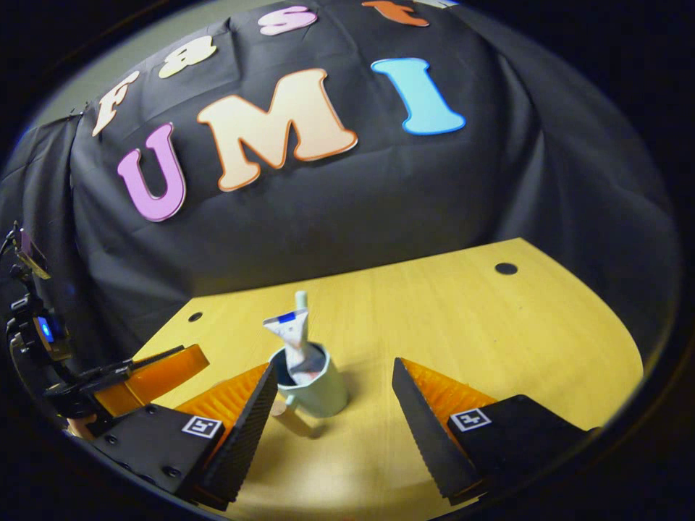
For my depth test, please say which of the coaster near column 282, row 411 and the cup near column 313, row 391 is the farther object.
The cup.
Which lies at a shorter distance from the camera: the surface at column 300, row 279 or the surface at column 378, row 347?
The surface at column 378, row 347.
Quick one: depth of the surface at column 151, row 312?
0.616 m.
How far does the cup near column 313, row 391 sit from the coaster near column 282, row 411?
0.037 m.
which of the surface at column 447, row 204 and the surface at column 355, row 398 does the camera see from farther away
The surface at column 447, row 204.
Tell me the distance between the camera and the surface at column 339, row 258.
0.598 m.
